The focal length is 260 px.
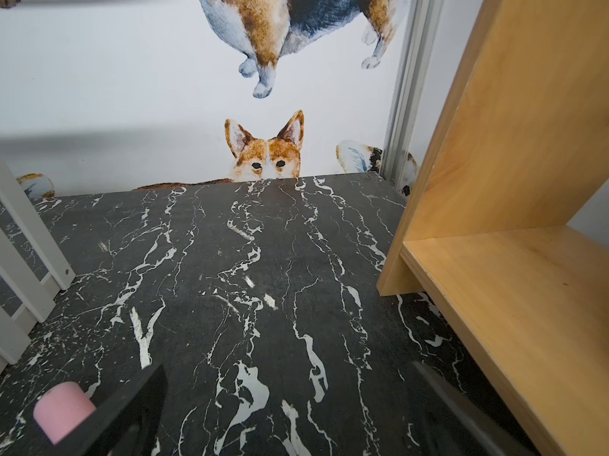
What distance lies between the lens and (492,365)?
140 mm

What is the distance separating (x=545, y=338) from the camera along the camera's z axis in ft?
0.495

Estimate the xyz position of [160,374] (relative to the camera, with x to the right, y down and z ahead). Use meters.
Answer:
(-0.050, 0.047, 0.084)

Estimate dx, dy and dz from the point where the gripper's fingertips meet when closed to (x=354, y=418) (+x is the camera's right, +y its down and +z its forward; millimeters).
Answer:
(36, 72, 87)

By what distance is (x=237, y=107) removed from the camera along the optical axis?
0.441 metres

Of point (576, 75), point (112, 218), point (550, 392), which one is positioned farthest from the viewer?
point (112, 218)

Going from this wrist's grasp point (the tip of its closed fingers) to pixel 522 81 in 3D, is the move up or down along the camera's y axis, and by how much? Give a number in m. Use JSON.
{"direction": "up", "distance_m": 0.125}

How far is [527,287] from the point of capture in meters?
0.180

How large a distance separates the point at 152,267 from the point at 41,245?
0.101 meters

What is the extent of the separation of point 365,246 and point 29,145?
0.570 metres

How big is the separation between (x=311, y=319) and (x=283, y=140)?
34.2 cm

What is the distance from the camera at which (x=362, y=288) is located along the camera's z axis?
274 mm

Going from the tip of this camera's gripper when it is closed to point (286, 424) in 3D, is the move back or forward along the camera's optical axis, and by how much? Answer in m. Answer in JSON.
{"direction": "forward", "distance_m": 0.081}

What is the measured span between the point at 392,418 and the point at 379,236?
292mm

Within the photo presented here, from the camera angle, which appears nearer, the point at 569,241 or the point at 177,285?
the point at 569,241

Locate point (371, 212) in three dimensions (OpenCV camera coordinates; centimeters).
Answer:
(9.9, -2.1, 39.4)

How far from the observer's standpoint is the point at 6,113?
0.374m

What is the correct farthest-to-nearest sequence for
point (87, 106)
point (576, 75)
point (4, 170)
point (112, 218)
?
point (87, 106), point (112, 218), point (4, 170), point (576, 75)

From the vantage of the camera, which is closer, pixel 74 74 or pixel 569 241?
pixel 569 241

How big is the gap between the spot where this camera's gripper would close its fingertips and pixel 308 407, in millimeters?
113

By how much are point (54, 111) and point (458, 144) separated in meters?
0.559

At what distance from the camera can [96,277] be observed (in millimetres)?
275

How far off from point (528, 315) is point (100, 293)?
36.4 centimetres

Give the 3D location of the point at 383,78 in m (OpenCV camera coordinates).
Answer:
(0.137, -0.247, 0.465)

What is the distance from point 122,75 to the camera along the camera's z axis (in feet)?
1.253

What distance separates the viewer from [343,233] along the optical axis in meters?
0.352

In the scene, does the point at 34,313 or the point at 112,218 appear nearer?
the point at 34,313
